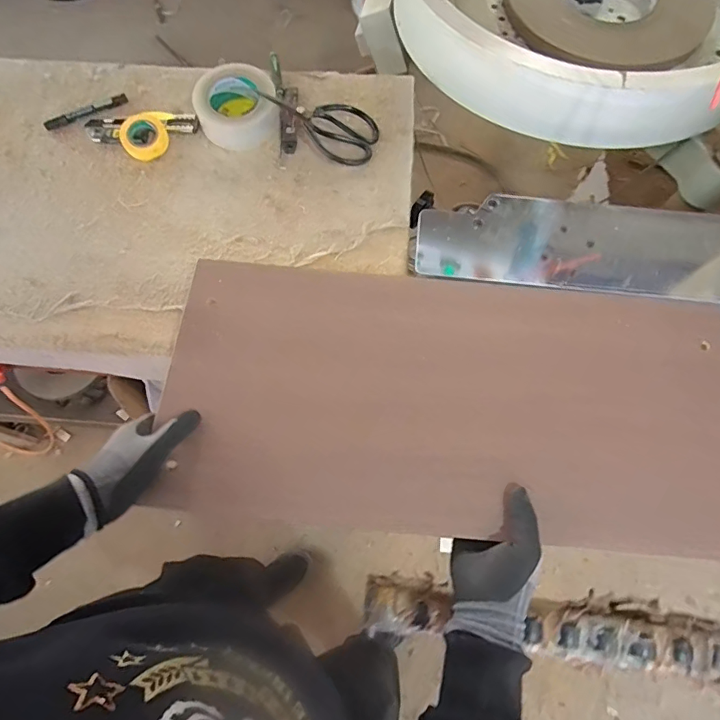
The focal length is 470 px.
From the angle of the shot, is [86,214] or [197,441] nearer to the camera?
[197,441]

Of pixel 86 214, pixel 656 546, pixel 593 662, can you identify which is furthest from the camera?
pixel 86 214

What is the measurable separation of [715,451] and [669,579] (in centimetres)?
108.9

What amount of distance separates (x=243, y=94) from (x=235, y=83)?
0.033m

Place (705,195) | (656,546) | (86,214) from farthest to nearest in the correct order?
1. (705,195)
2. (86,214)
3. (656,546)

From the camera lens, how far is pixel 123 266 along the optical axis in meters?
0.657

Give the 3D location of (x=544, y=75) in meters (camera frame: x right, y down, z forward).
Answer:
(0.254, -0.391, 0.647)

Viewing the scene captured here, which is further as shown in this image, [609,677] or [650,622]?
[609,677]

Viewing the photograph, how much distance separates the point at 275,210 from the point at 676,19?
72.1 cm

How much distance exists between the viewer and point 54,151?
716mm

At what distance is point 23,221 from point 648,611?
37.30 inches

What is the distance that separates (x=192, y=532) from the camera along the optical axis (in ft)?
4.767

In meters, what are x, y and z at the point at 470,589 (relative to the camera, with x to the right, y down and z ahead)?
(0.111, 0.231, 0.473)

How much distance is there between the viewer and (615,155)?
107.3cm

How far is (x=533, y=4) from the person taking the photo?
78.2 cm

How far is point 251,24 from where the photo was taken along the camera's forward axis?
6.738 ft

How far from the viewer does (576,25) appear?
0.783 meters

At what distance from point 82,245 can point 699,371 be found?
2.726 feet

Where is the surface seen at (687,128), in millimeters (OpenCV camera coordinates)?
(496, -350, 712)

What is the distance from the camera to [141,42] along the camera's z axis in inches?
65.27

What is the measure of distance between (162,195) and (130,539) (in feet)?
3.595

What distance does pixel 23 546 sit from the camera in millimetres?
420
